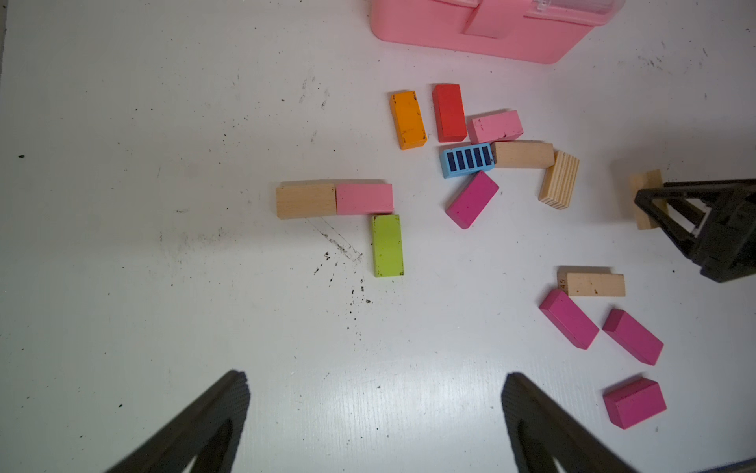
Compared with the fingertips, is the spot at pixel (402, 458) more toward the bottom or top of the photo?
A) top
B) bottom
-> B)
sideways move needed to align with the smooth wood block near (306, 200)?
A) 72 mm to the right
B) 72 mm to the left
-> B)
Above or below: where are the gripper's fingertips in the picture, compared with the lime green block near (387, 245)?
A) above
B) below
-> B)
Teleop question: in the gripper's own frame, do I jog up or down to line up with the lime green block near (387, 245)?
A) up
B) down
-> B)
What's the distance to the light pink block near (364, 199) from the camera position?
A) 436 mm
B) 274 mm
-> B)
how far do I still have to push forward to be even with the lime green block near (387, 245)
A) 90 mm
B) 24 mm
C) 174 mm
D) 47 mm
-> C)
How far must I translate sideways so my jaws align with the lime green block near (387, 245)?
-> 10 mm to the right.
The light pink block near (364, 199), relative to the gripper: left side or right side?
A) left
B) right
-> A)
